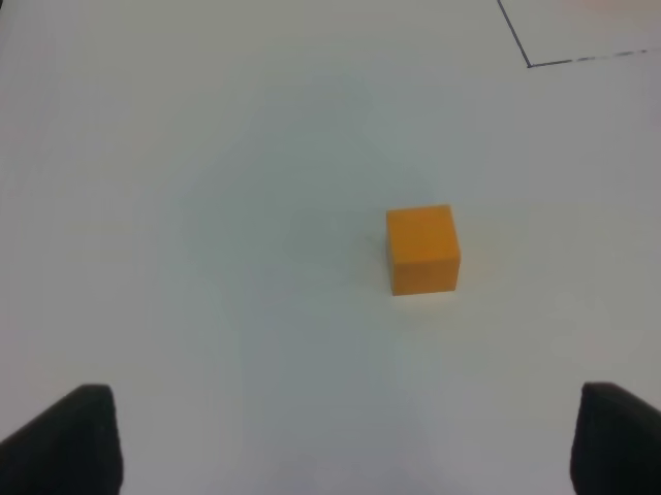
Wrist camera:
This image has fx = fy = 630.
Query: Need depth of the orange cube from the camera. In inches, please.
Result: 14.3 inches.
Query: Could you tell me whether the orange cube would fit into a gap 3 inches wide? Reply YES or NO.
Result: YES.
